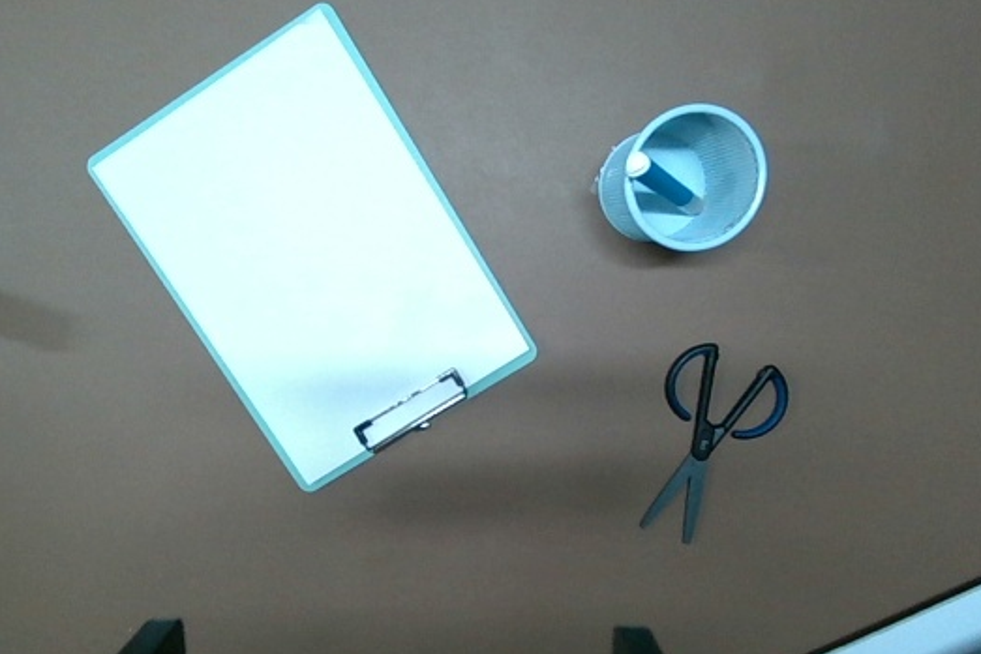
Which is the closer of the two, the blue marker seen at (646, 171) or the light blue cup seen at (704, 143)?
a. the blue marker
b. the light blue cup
a.
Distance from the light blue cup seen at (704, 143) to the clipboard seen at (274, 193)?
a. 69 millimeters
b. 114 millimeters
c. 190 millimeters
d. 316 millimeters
d.
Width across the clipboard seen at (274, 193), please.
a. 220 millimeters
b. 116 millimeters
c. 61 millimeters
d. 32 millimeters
a.
